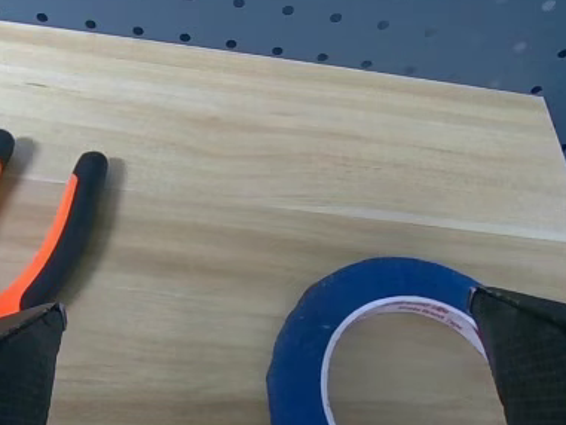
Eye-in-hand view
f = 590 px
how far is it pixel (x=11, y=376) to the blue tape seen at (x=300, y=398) 12.2 cm
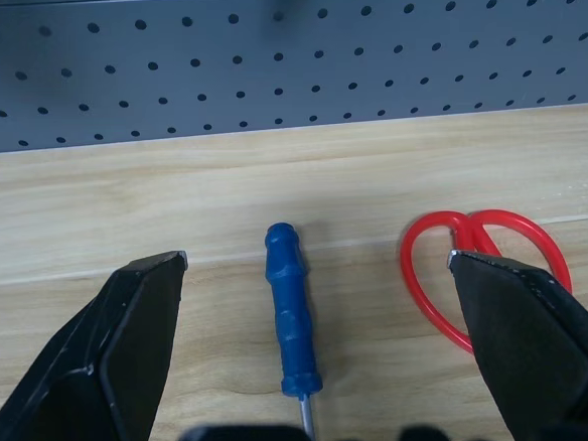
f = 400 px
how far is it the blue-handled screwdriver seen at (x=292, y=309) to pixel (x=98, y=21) 17.6 cm
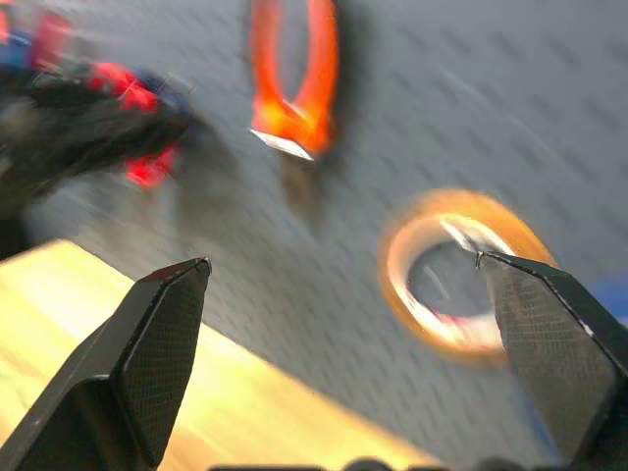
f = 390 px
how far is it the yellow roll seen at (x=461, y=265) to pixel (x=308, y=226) 11.5 cm
